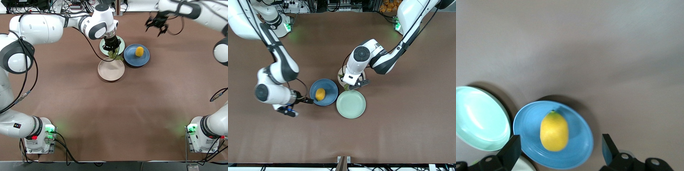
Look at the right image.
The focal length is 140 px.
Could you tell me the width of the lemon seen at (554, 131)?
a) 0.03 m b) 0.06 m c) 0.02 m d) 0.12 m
b)
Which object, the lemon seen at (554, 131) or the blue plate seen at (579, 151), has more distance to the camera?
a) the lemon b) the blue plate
b)
